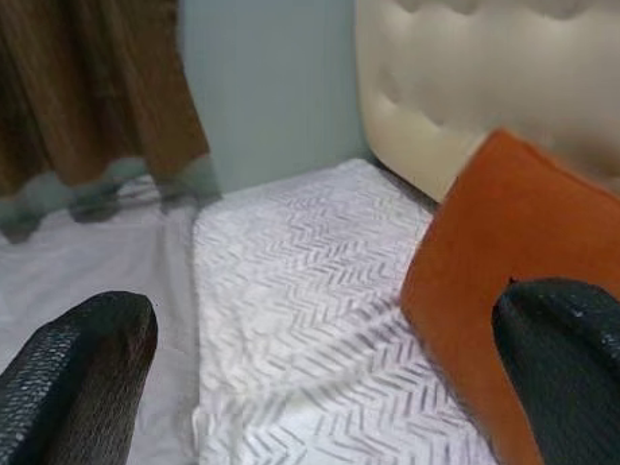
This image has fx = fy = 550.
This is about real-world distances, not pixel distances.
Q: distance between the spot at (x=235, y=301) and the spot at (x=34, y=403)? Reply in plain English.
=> Measured point to point, the spot at (x=235, y=301) and the spot at (x=34, y=403) are 70.7 centimeters apart.
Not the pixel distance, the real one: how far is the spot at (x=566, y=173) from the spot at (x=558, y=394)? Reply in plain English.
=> In the real scene, the spot at (x=566, y=173) and the spot at (x=558, y=394) are separated by 46.9 centimeters, point to point.
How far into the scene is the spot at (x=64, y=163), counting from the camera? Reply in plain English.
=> The camera's distance to the spot at (x=64, y=163) comes out to 90.7 centimeters.
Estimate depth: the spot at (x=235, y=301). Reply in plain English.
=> In camera coordinates, the spot at (x=235, y=301) has a depth of 75.9 centimeters.
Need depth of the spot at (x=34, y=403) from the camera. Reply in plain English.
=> From where the picture was taken, the spot at (x=34, y=403) is about 6.1 centimeters away.
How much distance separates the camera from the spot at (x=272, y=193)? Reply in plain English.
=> The distance between the lens and the spot at (x=272, y=193) is 107.1 centimeters.
